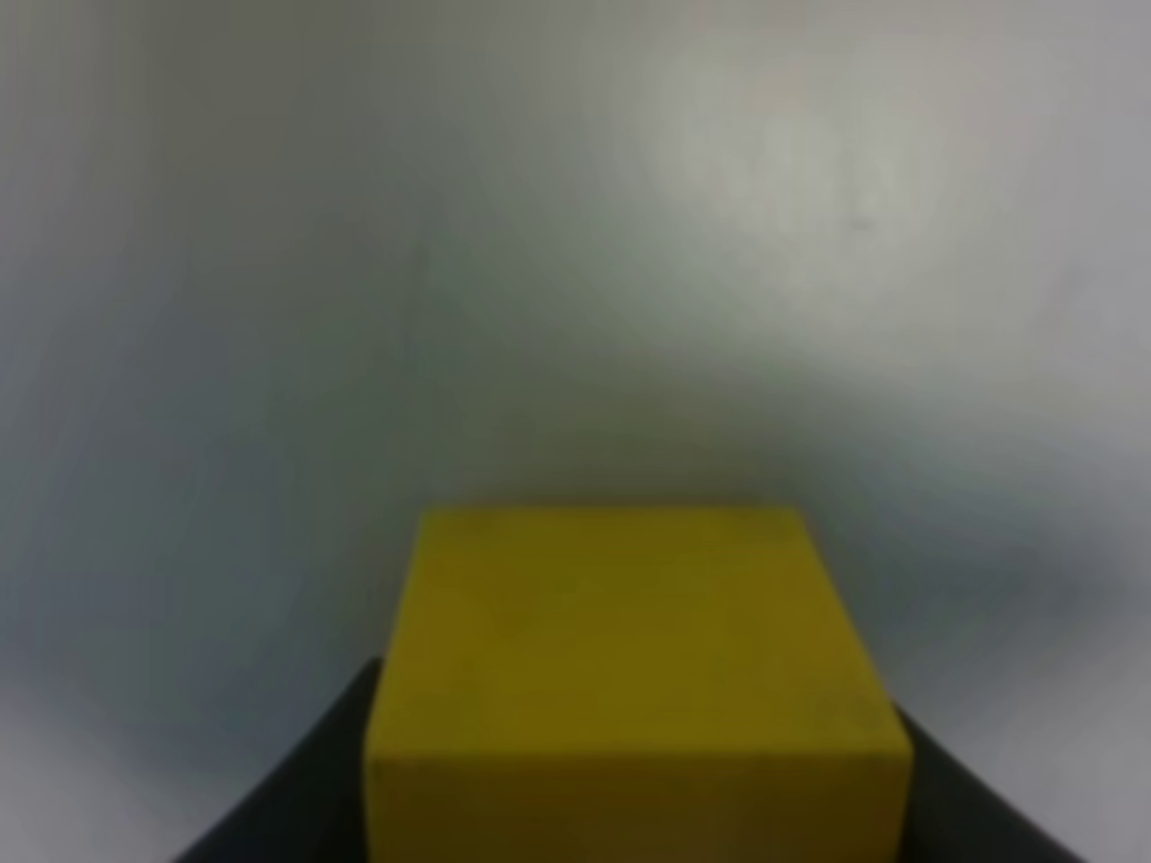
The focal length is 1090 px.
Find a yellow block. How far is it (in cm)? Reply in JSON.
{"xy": [630, 675], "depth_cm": 9.0}
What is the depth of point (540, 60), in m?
0.104
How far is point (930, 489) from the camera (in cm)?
12.3
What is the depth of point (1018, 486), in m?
0.123
